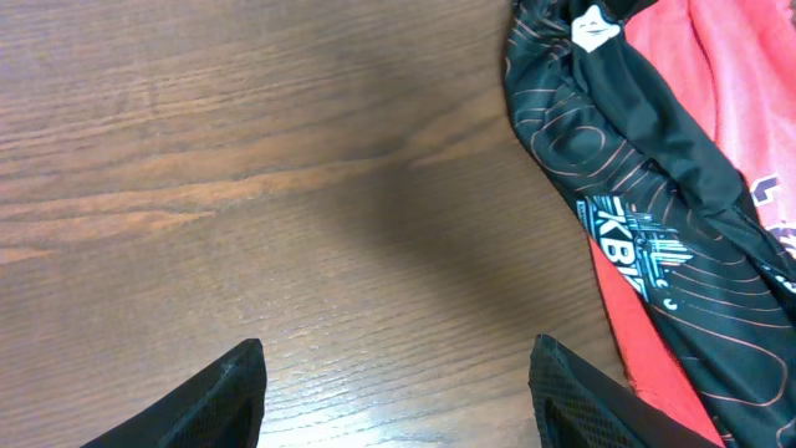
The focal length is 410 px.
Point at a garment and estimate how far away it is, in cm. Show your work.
Position in the image: (651, 186)
Edge pixels: (603, 253), (737, 171)
Size in the image = sqrt((737 - 603)^2 + (253 - 171)^2) = 157 px
Actual size: about 9.7 cm
Depth = focal length * actual size / size in the image = 410 * 9.7 / 157 = 25.3 cm
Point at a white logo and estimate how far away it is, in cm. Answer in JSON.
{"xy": [592, 30], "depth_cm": 27.5}
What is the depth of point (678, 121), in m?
0.263
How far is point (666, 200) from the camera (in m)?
0.254
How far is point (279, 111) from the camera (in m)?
0.291
